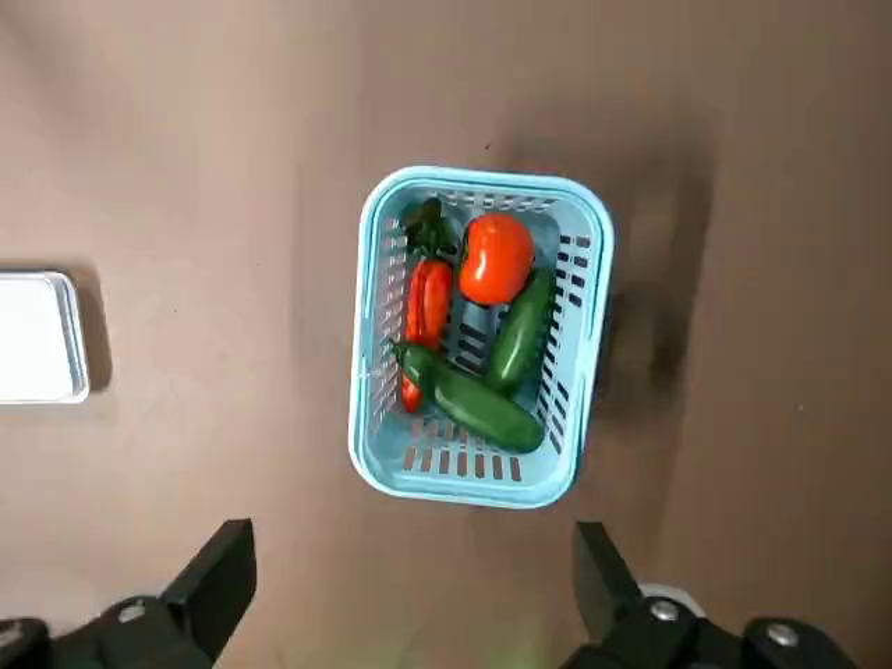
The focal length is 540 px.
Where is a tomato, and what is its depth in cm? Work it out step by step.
Pixel: (495, 258)
Endpoints: (488, 306), (507, 215)
Size in pixels = √((507 − 488)² + (306 − 215)²) = 93 px
Actual size ≈ 8.8 cm
Depth = focal length × actual size / size in pixels = 540 × 8.8 / 93 = 51.1 cm
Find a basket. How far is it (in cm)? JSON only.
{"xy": [374, 432], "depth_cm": 49.6}
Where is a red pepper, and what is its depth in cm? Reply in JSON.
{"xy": [427, 308], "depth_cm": 54.7}
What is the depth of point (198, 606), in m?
0.107
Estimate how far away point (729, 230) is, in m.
0.558
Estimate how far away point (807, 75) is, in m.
0.525
